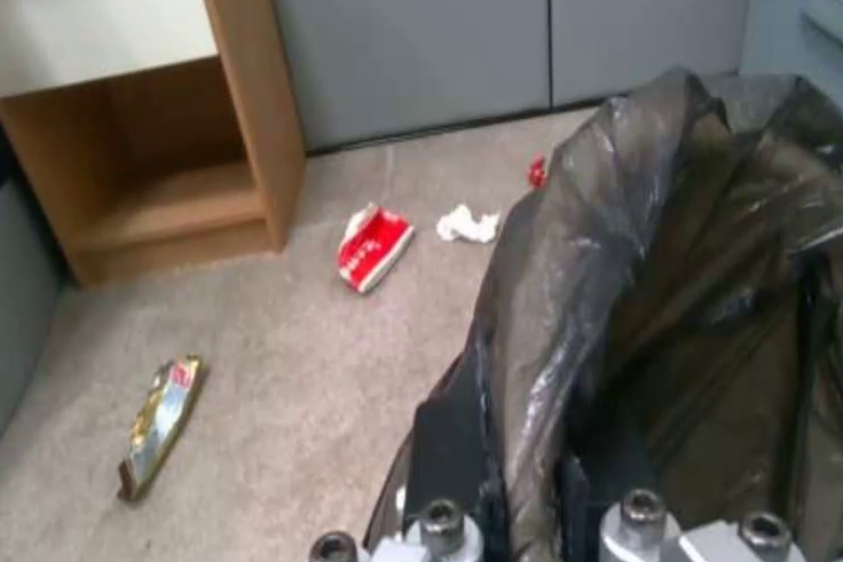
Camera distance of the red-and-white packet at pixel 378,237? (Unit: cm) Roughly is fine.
99 cm.
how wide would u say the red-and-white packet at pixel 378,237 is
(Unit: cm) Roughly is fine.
10 cm.
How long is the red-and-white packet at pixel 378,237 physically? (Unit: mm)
144 mm.
